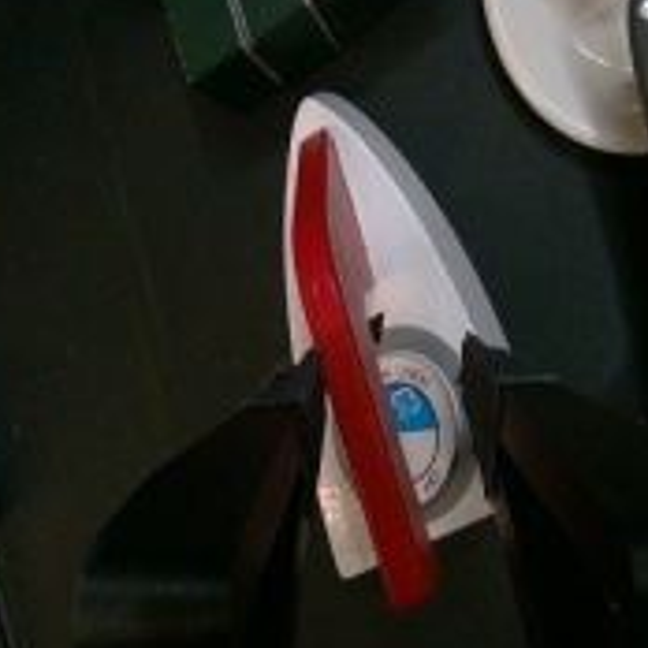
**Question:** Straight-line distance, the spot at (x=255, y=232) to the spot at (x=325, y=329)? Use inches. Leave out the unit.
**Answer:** 5

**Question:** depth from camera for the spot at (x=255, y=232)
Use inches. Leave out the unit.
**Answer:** 10

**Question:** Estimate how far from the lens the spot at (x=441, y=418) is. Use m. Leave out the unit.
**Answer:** 0.17

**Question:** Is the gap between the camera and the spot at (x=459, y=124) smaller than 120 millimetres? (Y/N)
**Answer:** N.

